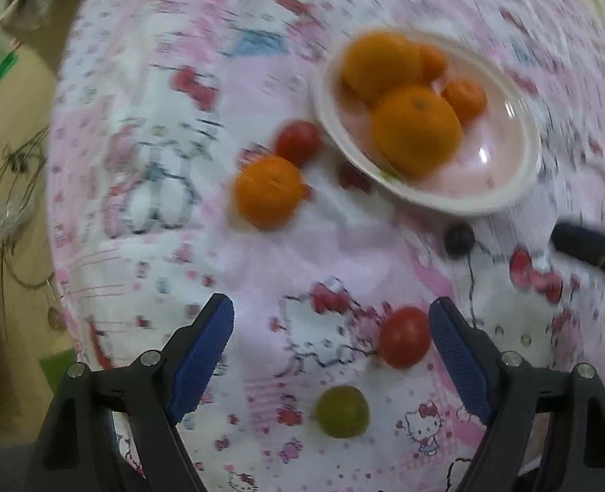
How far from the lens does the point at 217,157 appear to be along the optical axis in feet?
0.596

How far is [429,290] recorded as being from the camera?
0.176m

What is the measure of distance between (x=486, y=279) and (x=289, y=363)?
0.477ft

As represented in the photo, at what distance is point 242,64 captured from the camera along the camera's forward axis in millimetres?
201

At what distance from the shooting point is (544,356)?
145 millimetres

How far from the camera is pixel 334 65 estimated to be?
198 mm

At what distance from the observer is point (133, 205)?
6.52 inches

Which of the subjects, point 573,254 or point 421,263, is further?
point 421,263

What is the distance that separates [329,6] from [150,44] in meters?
0.182

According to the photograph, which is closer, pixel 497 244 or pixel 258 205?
pixel 258 205

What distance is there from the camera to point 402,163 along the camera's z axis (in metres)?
0.174

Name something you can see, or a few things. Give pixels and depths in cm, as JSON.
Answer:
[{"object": "pink cartoon-cat cloth", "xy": [149, 146], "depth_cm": 16.9}, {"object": "loose mandarin", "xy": [269, 191], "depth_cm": 15.8}, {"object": "red tomato", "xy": [404, 336], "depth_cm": 14.7}, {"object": "plate", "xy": [493, 202], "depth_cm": 16.6}, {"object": "green fruit", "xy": [342, 411], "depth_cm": 13.4}]

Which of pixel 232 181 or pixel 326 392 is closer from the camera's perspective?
pixel 326 392

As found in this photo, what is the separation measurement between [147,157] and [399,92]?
0.175 meters

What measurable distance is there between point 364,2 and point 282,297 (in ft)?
1.007

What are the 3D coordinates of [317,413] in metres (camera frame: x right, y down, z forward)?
(0.006, 0.093, 0.141)

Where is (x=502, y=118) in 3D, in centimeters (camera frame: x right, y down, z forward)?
(18.3, -11.5, 20.1)

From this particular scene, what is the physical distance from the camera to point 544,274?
169 mm
